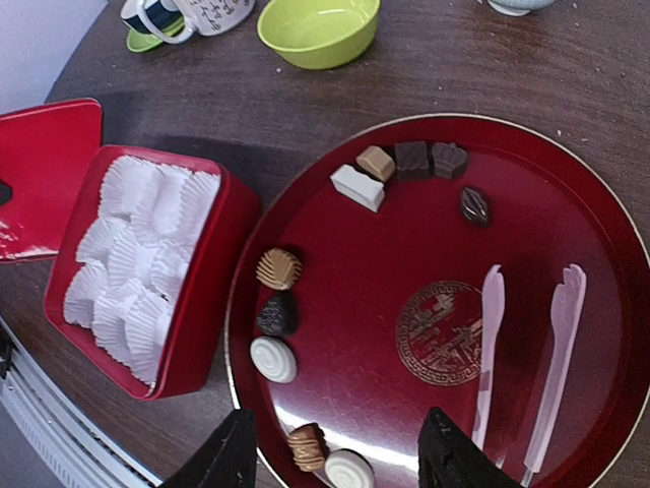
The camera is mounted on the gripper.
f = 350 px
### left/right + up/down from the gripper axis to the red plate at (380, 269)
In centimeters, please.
To center the red plate at (380, 269) on the tool axis, the gripper moves 3.2 centimeters to the right and 2.6 centimeters down.

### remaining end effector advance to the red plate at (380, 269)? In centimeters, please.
14.6 centimeters more.

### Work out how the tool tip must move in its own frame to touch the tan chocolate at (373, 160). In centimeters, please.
You'd move 2.8 centimeters to the right, 4.5 centimeters up and 17.6 centimeters forward.

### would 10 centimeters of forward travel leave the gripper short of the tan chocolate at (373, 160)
Yes.

